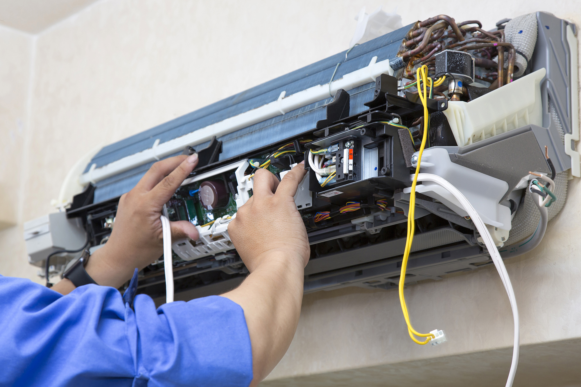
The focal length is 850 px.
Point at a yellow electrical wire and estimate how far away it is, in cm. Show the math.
Location: (412, 204)
Opposite edges: (410, 336), (424, 64)
Size in pixels = √((424 - 410)² + (336 - 64)²) = 272 px
Actual size ≈ 29.1 cm
Distance from the camera = focal length · actual size / size in pixels = 850 · 29.1 / 272 = 90.9 cm
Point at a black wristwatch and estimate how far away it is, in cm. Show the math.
Location: (79, 271)
Opposite edges: (75, 286), (86, 248)
Size in pixels = √((86 - 75)² + (286 - 248)²) = 40 px
Actual size ≈ 5.7 cm
Distance from the camera = focal length · actual size / size in pixels = 850 · 5.7 / 40 = 121.1 cm
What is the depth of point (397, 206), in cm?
93.1
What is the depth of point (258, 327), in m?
0.790
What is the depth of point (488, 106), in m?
0.965
